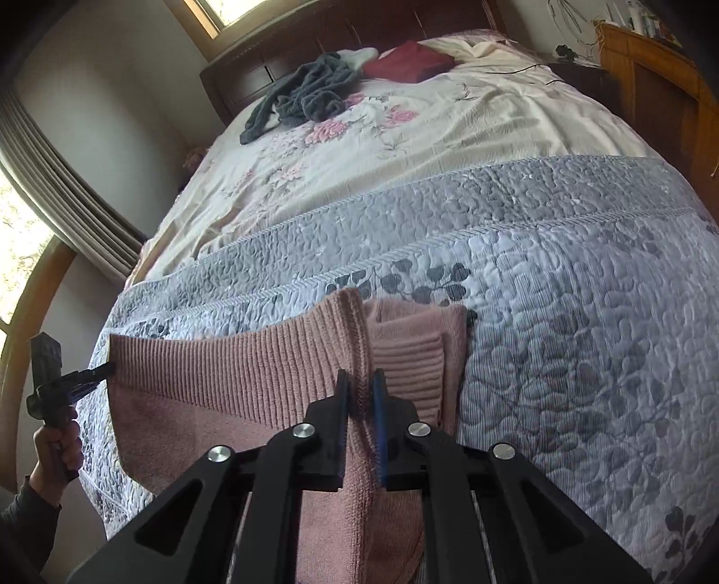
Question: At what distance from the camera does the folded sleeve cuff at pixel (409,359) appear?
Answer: 0.24 meters.

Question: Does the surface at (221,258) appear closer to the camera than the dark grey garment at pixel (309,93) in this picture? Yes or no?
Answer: Yes.

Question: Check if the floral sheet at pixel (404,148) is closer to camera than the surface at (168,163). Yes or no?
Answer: Yes.

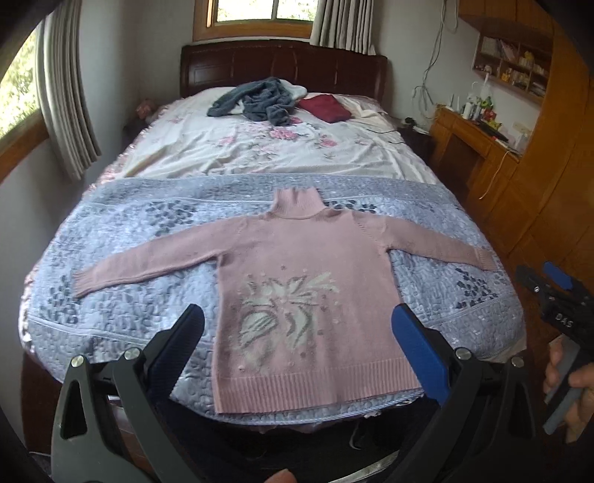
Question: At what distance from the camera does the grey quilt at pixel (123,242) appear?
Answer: 0.54 meters.

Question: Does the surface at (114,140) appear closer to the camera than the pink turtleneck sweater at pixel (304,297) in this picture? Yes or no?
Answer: No.

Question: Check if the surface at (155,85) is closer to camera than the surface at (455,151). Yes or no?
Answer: Yes.

